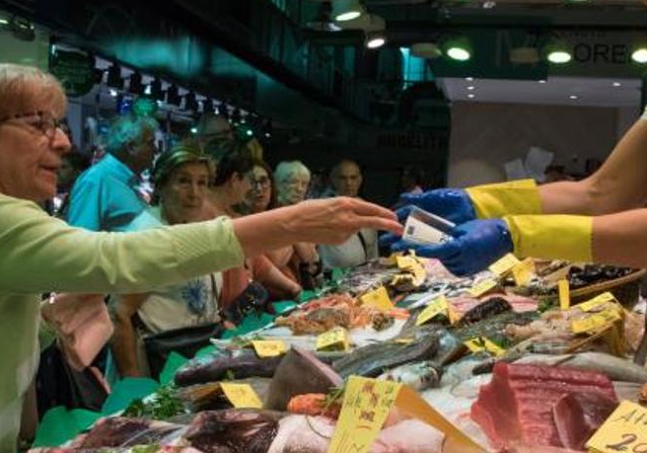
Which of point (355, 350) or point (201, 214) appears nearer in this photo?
point (355, 350)

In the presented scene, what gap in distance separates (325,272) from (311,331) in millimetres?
4685

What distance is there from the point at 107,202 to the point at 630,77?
7.64 metres

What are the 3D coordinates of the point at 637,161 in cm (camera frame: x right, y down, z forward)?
(102, -21, 300)

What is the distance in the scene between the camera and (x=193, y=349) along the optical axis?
15.4 ft

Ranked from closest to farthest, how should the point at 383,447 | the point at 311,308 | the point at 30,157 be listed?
1. the point at 383,447
2. the point at 30,157
3. the point at 311,308

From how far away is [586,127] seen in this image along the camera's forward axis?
1460cm

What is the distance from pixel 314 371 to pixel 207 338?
2.12m

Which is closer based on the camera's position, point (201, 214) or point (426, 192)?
point (426, 192)

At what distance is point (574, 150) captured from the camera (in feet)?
47.7

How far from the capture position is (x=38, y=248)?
221 cm

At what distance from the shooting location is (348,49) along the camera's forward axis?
92.1 ft

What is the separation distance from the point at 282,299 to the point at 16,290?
15.9ft

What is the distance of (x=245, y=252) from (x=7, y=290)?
610 mm

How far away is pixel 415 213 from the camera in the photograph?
2.59m

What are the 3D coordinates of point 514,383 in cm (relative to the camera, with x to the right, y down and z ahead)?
(45, 37, 217)

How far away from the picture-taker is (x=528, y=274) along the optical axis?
568cm

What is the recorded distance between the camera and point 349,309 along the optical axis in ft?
16.0

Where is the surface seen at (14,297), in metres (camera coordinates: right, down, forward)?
(-0.83, 0.19, 2.45)

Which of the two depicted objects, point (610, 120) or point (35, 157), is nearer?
point (35, 157)

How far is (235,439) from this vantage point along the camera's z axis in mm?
2214

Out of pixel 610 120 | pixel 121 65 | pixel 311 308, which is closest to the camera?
pixel 311 308

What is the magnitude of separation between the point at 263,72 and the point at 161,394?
16.6 meters
